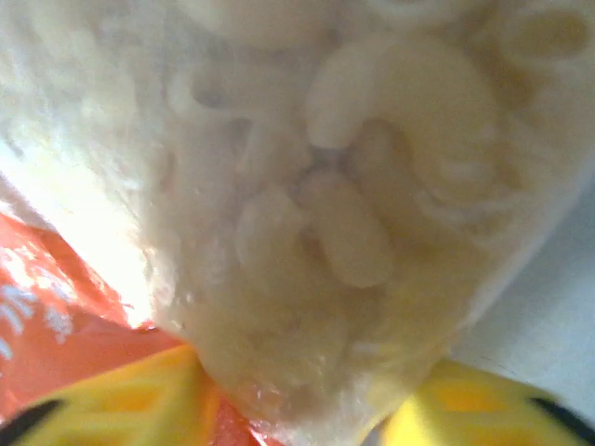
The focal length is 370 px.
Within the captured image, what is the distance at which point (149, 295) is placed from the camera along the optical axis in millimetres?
69

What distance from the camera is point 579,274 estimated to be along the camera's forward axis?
0.259 ft

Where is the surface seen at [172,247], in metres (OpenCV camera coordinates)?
(-0.021, 0.004, 0.064)

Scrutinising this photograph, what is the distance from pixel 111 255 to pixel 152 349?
3.6 cm

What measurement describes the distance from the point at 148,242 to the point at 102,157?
0.054 ft

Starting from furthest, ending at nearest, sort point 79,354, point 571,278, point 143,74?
point 79,354
point 571,278
point 143,74

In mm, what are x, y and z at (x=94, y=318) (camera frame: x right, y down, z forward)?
(-53, 25, 98)

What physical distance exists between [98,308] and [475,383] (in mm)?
90

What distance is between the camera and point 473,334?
0.09 m

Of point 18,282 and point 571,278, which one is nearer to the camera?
point 571,278

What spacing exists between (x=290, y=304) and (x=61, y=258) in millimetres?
66

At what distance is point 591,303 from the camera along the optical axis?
0.08m

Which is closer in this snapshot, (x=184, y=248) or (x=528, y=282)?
(x=184, y=248)

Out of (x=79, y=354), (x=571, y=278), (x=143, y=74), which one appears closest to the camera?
(x=143, y=74)

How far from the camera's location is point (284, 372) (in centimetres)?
6.9

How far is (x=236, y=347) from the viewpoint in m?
0.07

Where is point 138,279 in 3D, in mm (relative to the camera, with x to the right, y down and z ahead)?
(-29, 10, 69)

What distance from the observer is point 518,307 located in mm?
85

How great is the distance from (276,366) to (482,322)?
5.4 cm

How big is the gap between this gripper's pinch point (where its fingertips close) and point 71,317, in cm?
6.3

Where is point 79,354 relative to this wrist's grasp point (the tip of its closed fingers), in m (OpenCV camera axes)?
(-0.060, 0.001, 0.009)

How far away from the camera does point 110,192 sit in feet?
0.21

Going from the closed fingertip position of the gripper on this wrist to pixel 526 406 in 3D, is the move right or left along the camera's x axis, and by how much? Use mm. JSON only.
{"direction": "right", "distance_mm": 38}

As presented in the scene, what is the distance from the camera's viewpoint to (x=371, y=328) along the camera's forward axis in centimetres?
6.3

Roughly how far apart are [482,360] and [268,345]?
2.34 inches
